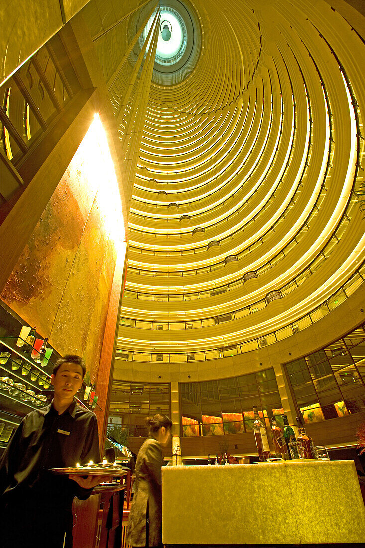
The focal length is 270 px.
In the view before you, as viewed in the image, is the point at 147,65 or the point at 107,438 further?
the point at 147,65

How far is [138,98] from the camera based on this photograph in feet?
31.7

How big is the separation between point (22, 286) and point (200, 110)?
1598 inches

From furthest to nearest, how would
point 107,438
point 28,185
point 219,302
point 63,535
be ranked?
1. point 219,302
2. point 107,438
3. point 28,185
4. point 63,535

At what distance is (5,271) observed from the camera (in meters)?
1.92

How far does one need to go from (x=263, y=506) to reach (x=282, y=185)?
21534 millimetres

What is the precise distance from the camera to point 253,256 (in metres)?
21.0

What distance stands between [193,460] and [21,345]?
53.8 feet

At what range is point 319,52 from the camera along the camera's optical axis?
12578 mm

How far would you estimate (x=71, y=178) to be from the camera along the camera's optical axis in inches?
141

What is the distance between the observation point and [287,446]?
2104mm

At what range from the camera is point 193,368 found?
1798cm

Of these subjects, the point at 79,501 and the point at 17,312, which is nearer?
the point at 79,501

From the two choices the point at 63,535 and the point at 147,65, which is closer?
the point at 63,535

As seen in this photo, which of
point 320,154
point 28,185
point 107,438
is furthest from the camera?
point 320,154

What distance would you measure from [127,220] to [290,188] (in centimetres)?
1656

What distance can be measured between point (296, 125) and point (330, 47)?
20.4 feet

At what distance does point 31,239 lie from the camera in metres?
2.71

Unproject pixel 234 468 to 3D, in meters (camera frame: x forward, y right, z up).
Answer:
(1.70, 0.33, -1.21)

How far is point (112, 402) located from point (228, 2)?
93.8ft

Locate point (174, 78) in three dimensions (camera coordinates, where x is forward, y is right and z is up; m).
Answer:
(43.03, -1.26, 30.92)

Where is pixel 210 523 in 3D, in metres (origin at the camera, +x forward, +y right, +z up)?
(1.60, 0.16, -1.47)

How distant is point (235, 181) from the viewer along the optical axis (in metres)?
26.1
